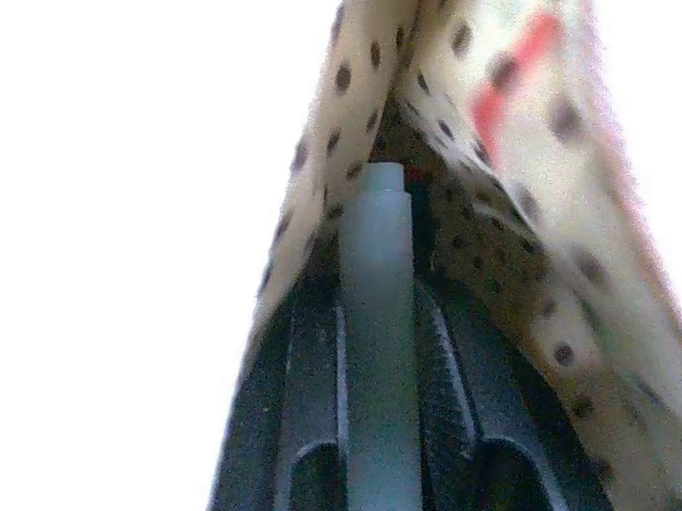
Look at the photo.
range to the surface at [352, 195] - 8.5 cm
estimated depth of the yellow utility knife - Can't see any yellow utility knife
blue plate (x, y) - No blue plate in this image
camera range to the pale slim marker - 8.3 cm
